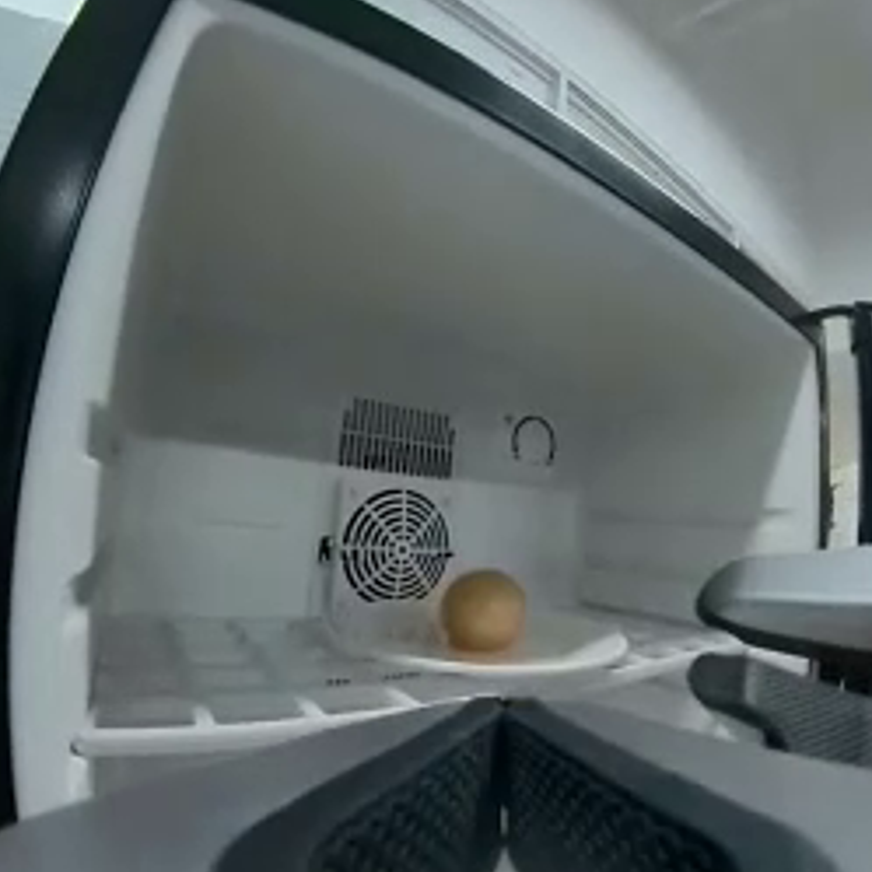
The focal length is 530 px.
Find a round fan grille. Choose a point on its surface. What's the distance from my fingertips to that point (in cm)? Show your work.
Where the fingertips would meet: at (523, 689), depth ≈ 11.0 cm
Round fan grille: at (393, 544), depth ≈ 34.6 cm
Ahead = object depth − fingertip depth = 34.6 − 11.0 = 23.6 cm
Right of the fingertips ≈ -7.0 cm
Down from the fingertips ≈ 1.2 cm
Straight-line distance = √(ahead² + right² + down²) = √(23.6² + (-7.0)² + 1.2²) = 24.6 cm
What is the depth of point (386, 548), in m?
0.343
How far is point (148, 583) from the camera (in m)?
0.259
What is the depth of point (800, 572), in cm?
14.6
